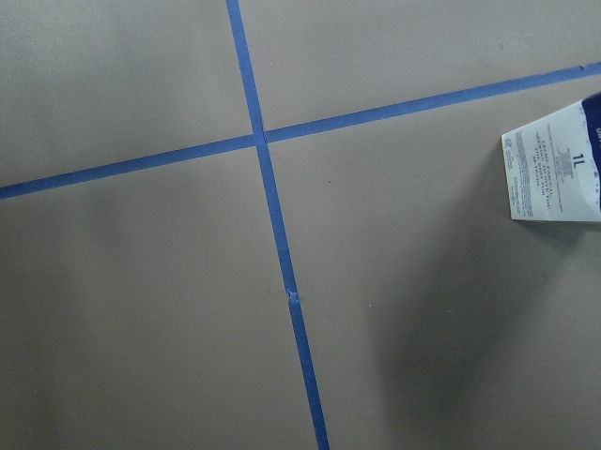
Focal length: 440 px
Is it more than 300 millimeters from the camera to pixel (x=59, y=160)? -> yes
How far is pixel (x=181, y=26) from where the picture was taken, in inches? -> 14.0
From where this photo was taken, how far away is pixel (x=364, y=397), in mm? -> 367
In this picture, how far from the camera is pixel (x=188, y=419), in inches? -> 14.7
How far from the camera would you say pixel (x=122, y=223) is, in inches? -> 14.4
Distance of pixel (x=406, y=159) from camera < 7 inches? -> no
